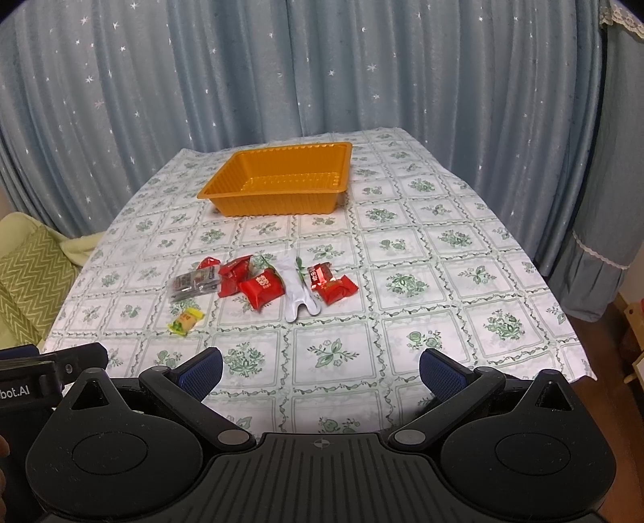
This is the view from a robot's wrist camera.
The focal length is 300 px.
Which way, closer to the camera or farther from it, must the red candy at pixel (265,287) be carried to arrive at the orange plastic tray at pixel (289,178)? farther
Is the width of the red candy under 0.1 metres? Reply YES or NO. YES.
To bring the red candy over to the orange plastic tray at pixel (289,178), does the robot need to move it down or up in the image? up
